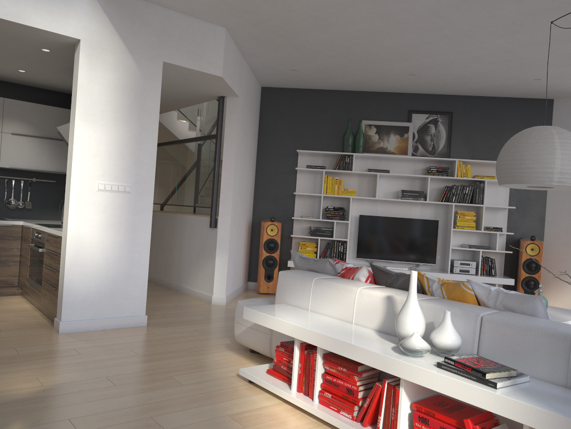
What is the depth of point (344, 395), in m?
2.780
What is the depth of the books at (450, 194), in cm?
684.3
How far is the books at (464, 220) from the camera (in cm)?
686.4
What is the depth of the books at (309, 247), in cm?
711.6
